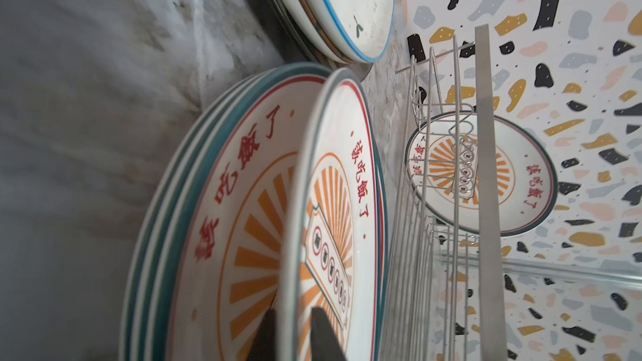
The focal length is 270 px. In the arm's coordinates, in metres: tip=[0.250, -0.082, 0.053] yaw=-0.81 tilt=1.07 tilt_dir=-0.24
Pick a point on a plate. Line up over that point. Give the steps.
Plate: pixel (527, 189)
Going straight down, the gripper lands at: (239, 311)
Gap right in the picture ≈ 0.373 m
Gap up in the picture ≈ 0.036 m
Picture right, in the arm's axes = (cos(yaw), sin(yaw)) = (cos(-0.81), sin(-0.81)) = (0.689, -0.724)
Picture up, in the arm's axes = (-sin(yaw), cos(yaw)) = (0.724, 0.689)
Move = gap right × picture right + gap up × picture up = 0.373 × (0.689, -0.724) + 0.036 × (0.724, 0.689) = (0.283, -0.245) m
Goal = tip + move = (0.250, -0.082) + (0.283, -0.245) = (0.533, -0.327) m
Distance to move = √(0.283² + (-0.245)²) = 0.374 m
Lined up already (within 0.02 m)? 0.374 ≥ 0.02, so no
